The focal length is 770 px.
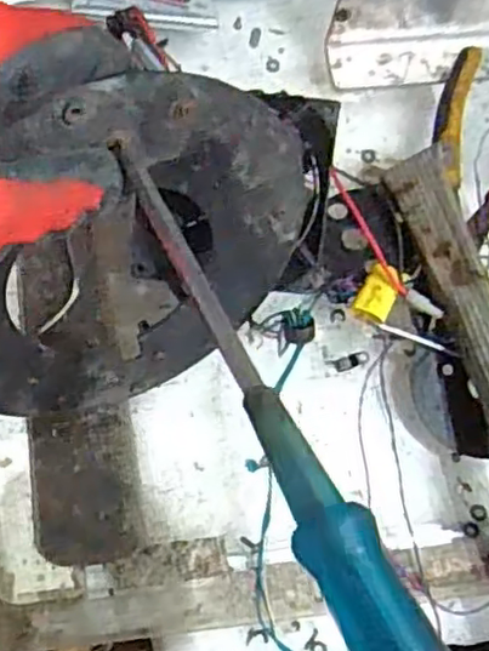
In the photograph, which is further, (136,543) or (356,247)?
(356,247)

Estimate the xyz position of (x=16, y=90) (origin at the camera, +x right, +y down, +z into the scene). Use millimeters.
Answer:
(-68, -69, 227)

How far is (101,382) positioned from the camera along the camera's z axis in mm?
363

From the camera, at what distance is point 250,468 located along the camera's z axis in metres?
0.379

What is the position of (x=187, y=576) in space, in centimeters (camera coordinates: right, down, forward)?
(-2.7, 11.8, 35.7)

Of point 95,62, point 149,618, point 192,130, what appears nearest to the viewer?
point 95,62

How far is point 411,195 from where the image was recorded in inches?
16.39

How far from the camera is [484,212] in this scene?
17.27 inches

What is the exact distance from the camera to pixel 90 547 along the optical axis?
0.357 meters

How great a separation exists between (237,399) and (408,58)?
23.3 centimetres

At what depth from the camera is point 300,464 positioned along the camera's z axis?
19.9 cm

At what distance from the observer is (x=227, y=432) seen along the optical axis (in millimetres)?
385

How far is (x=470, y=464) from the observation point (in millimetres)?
391

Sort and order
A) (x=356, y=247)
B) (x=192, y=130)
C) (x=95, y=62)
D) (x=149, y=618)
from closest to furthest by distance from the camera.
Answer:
1. (x=95, y=62)
2. (x=192, y=130)
3. (x=149, y=618)
4. (x=356, y=247)

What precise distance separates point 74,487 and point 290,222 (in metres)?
0.162

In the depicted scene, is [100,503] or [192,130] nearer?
[192,130]

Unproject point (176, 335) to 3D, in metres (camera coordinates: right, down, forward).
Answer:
(-0.032, 0.005, 0.359)

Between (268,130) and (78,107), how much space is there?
0.262ft

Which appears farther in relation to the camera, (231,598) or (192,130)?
(231,598)

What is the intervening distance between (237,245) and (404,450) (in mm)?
140

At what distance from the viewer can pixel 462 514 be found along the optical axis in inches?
15.21

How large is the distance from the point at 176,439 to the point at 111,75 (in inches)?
7.54

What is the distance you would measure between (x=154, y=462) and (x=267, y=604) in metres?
0.085
